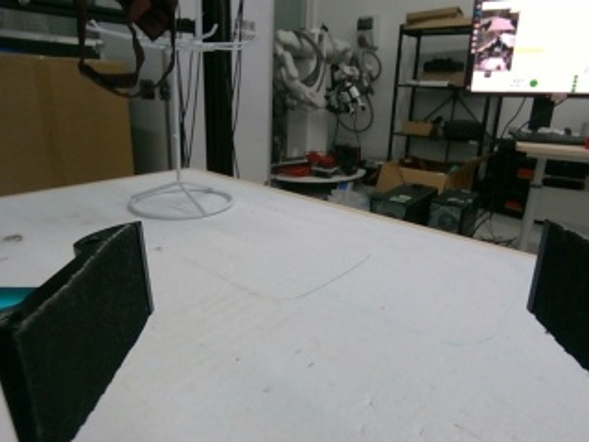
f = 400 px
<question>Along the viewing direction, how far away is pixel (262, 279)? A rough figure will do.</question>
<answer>0.3 m.</answer>
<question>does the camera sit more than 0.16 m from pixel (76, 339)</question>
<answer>Nope.</answer>
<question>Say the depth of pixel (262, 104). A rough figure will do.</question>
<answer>2.5 m.</answer>
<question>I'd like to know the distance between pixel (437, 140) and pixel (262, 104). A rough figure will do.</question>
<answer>1.5 m.</answer>
